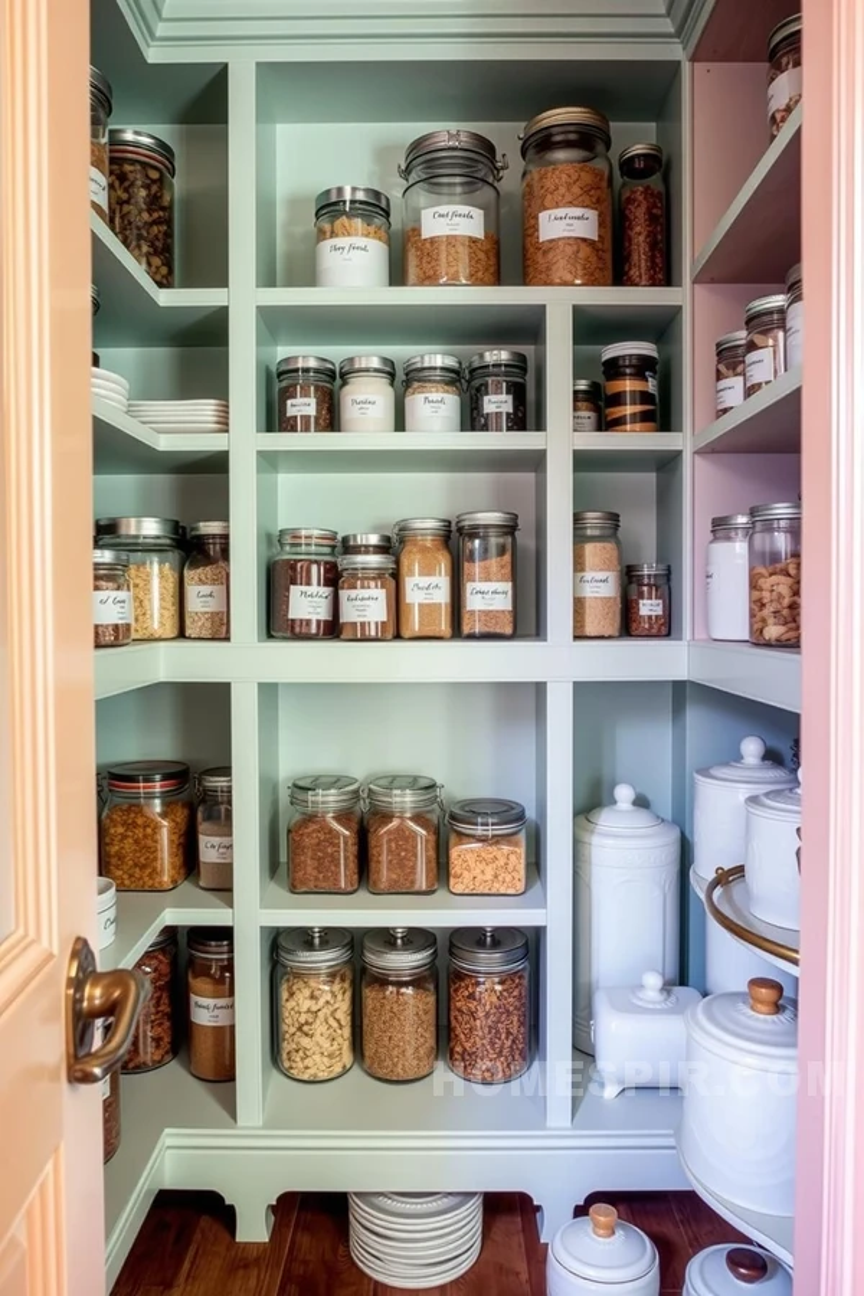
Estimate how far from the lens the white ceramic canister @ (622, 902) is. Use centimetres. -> ~160.6 centimetres
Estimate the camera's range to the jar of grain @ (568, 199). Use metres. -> ~1.516 metres
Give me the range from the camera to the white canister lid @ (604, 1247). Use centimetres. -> ~134.2 centimetres
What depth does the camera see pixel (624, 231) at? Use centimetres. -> ~159.0 centimetres
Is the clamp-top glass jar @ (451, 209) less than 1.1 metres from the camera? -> no
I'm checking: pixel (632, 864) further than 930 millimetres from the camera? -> yes
